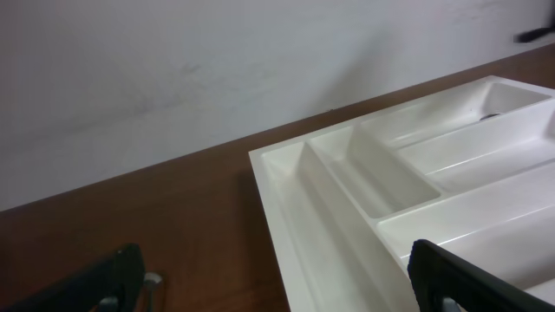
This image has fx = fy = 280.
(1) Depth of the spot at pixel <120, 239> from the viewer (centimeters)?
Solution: 41.0
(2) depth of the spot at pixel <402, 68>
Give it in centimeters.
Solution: 63.1
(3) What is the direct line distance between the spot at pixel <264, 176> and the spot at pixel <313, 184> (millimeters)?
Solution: 81
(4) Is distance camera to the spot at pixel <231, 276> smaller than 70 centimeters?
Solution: Yep.
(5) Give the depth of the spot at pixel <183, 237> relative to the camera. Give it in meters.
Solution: 0.383
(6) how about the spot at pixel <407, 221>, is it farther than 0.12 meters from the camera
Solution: Yep.
